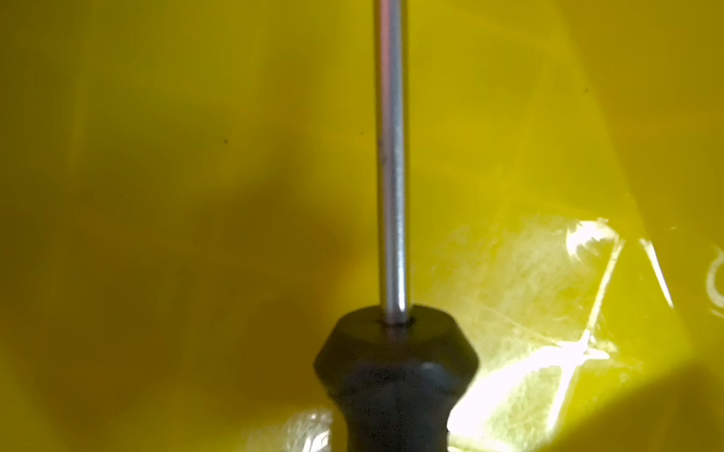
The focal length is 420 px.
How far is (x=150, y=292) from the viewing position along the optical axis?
10.3 cm

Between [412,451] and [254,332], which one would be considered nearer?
[412,451]

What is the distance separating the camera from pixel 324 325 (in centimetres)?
10.7

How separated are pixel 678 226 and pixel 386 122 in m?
0.075

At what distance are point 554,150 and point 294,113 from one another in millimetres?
64

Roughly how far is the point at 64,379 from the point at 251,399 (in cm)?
4.2

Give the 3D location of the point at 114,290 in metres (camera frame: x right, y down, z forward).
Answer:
(-0.057, 0.014, 0.103)

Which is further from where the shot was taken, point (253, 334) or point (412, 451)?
point (253, 334)

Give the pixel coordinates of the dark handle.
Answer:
[396, 380]

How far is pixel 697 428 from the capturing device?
0.105m

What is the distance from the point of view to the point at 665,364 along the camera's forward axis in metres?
0.109

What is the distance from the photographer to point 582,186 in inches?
4.04

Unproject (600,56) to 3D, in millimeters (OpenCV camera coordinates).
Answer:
(54, -36, 92)

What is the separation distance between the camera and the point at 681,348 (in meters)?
0.108

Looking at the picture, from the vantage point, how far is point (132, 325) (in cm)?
10.4

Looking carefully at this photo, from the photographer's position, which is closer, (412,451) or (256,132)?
(412,451)

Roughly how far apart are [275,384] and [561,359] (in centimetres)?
7.7

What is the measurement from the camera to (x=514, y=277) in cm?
10.6

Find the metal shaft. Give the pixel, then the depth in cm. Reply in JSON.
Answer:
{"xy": [390, 82], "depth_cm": 7.1}
